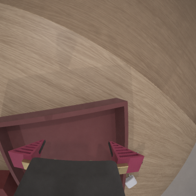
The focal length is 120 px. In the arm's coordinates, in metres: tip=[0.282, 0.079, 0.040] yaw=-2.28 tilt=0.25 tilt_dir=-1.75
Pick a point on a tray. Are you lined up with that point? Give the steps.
Tray: at (66, 132)
Where the gripper would land: (71, 126)
Gap right in the picture ≈ -0.009 m
Gap up in the picture ≈ -0.011 m
Picture right, in the arm's axes = (cos(yaw), sin(yaw)) = (cos(-2.28), sin(-2.28)) = (-0.651, -0.759)
Picture up, in the arm's axes = (-sin(yaw), cos(yaw)) = (0.759, -0.651)
Move = gap right * picture right + gap up * picture up = -0.009 * (-0.651, -0.759) + (-0.011) * (0.759, -0.651) = (-0.002, 0.014) m
New position = tip + move = (0.282, 0.079) + (-0.002, 0.014) = (0.280, 0.093) m
Length of the move = sqrt((-0.002)^2 + 0.014^2) = 0.014 m
Lined up (within 0.02 m)? 0.014 < 0.02, so yes
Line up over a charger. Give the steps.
Charger: at (130, 181)
Where the gripper would land: (71, 126)
Gap right in the picture ≈ 0.156 m
Gap up in the picture ≈ -0.180 m
Picture right, in the arm's axes = (cos(yaw), sin(yaw)) = (cos(-2.28), sin(-2.28)) = (-0.651, -0.759)
Picture up, in the arm's axes = (-sin(yaw), cos(yaw)) = (0.759, -0.651)
Move = gap right * picture right + gap up * picture up = 0.156 * (-0.651, -0.759) + (-0.180) * (0.759, -0.651) = (-0.238, -0.001) m
New position = tip + move = (0.282, 0.079) + (-0.238, -0.001) = (0.044, 0.078) m
Length of the move = sqrt((-0.238)^2 + (-0.001)^2) = 0.238 m
Already lined up (within 0.02 m)? 0.238 >= 0.02, so no
